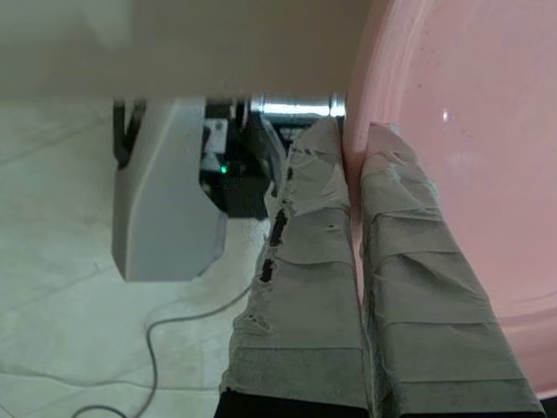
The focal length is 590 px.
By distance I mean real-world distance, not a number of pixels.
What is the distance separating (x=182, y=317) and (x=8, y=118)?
0.622 metres

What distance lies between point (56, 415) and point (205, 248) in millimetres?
779

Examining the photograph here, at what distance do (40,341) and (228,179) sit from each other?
2.211ft

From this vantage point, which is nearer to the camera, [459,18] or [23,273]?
[459,18]

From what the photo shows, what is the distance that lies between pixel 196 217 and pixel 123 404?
79.2cm

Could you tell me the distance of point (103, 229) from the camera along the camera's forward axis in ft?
4.078

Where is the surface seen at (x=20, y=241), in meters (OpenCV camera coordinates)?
(-0.529, 0.066, 1.214)

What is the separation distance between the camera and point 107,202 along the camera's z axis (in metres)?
1.207

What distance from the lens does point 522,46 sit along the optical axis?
0.516ft

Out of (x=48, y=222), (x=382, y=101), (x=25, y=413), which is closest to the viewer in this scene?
(x=382, y=101)

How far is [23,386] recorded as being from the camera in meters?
1.434

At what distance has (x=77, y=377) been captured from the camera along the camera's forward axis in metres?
1.457

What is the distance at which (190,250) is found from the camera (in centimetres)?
104.3

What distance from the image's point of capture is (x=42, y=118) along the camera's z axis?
1.075m

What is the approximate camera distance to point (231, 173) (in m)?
1.015

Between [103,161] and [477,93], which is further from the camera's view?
[103,161]

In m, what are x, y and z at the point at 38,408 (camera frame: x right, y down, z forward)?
(-0.597, 0.493, 1.489)

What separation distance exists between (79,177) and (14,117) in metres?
0.169

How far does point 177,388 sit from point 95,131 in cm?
77.5

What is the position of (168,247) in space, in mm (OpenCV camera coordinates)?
(-190, 64, 1019)

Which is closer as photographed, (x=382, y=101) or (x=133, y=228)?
(x=382, y=101)

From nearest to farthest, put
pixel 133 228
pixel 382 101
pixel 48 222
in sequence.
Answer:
pixel 382 101 < pixel 133 228 < pixel 48 222

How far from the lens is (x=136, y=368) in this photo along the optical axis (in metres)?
1.492
